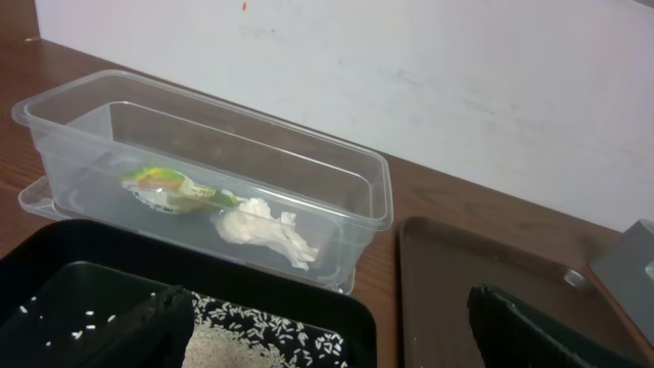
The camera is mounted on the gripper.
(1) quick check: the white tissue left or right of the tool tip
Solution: left
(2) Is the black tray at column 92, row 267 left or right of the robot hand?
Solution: left
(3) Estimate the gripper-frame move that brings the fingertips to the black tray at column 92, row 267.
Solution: left 7.7 in, down 4.3 in and forward 5.7 in
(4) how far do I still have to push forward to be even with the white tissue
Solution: about 7.4 in
